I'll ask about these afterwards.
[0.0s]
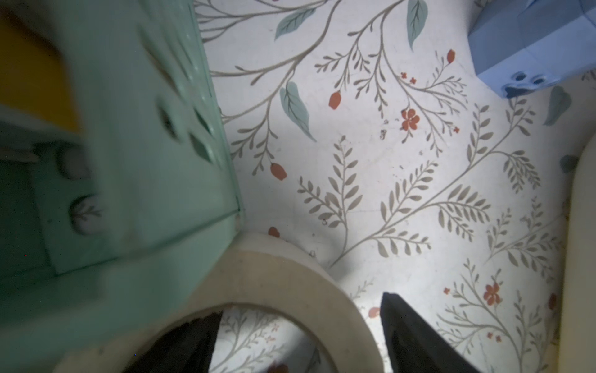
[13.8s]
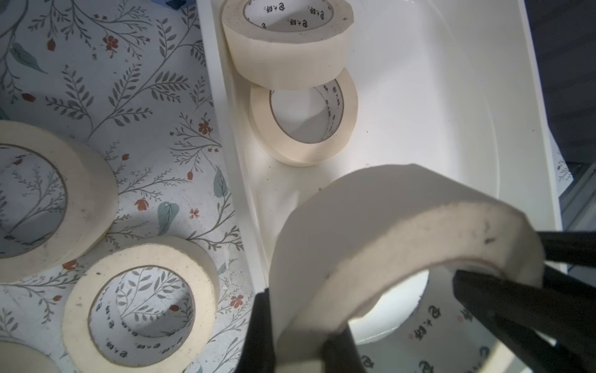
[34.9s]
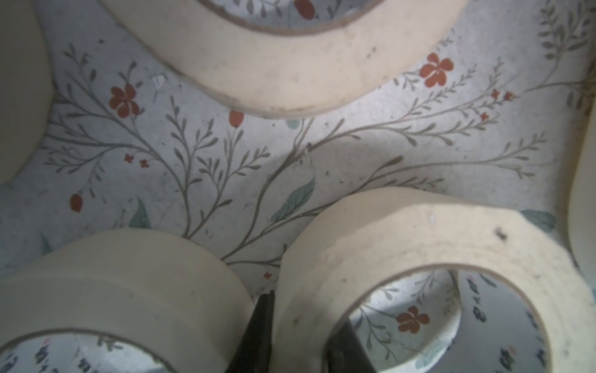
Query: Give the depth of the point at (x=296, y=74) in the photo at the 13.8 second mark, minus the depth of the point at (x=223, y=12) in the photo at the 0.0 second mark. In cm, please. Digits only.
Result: 6.5
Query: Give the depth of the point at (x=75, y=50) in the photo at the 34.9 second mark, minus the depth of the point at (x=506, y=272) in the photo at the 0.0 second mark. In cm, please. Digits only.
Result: -4.8
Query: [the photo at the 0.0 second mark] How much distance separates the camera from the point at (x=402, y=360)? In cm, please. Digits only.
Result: 8.0
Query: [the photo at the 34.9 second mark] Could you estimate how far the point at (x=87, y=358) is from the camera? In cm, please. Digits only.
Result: 11.2
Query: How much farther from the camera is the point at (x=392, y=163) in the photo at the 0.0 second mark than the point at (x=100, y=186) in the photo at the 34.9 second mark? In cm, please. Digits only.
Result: 2.7
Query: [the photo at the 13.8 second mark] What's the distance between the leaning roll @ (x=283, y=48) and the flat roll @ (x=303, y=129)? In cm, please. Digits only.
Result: 9.6
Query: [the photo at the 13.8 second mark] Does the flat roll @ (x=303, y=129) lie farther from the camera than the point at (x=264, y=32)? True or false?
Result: True.
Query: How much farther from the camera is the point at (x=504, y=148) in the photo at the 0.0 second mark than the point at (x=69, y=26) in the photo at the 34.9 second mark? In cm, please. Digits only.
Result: 5.4
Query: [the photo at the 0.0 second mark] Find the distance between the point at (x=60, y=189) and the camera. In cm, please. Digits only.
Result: 9.0
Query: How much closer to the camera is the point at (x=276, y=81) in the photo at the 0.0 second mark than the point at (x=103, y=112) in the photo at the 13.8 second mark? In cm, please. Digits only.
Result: 9.1
